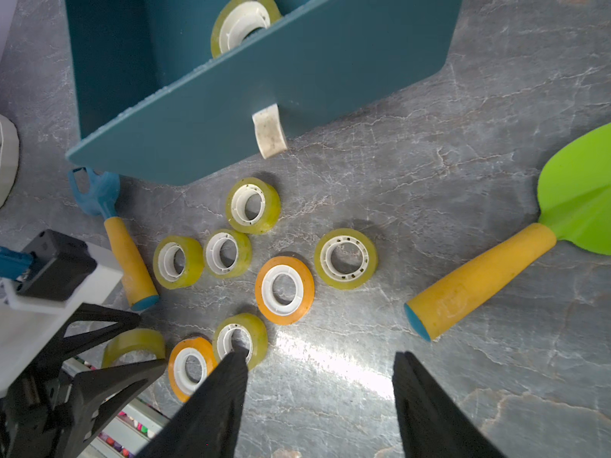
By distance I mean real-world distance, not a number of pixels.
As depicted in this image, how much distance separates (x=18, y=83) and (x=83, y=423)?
0.519m

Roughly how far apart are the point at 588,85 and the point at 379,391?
25.2 centimetres

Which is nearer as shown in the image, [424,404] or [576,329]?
[424,404]

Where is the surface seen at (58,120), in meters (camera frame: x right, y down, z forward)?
(-0.351, -0.144, 0.377)

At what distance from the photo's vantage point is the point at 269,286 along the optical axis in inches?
9.09

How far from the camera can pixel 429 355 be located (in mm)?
187

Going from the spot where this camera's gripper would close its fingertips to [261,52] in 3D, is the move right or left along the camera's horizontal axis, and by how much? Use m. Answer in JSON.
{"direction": "left", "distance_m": 0.021}

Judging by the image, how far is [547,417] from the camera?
16.1 centimetres

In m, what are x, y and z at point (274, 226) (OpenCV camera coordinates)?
(-0.028, -0.003, 0.241)

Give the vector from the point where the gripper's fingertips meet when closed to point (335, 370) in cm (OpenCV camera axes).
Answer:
(2.0, 5.8, 11.3)

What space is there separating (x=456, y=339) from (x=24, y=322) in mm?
277

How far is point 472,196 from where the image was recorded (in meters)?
0.186

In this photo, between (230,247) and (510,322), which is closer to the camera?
(510,322)

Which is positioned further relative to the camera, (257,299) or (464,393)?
(257,299)

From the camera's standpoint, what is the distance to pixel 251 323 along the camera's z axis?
8.96 inches

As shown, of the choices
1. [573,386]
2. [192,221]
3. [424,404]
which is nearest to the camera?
[424,404]

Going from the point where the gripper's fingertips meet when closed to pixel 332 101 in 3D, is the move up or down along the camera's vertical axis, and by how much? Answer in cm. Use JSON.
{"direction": "up", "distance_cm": 11.1}

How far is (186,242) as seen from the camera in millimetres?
258

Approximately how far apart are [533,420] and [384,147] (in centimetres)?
20.3

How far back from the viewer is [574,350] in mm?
159

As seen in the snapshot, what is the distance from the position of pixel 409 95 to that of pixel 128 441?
41.7 centimetres

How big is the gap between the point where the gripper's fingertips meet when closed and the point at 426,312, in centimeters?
9.0

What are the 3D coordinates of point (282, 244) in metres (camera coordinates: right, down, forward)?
(-0.021, 0.013, 0.237)

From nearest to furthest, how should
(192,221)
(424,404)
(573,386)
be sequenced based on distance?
(424,404) → (573,386) → (192,221)

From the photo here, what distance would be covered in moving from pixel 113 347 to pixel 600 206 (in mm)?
395

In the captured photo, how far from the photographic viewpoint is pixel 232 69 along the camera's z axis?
99 mm

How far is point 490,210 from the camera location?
7.14 inches
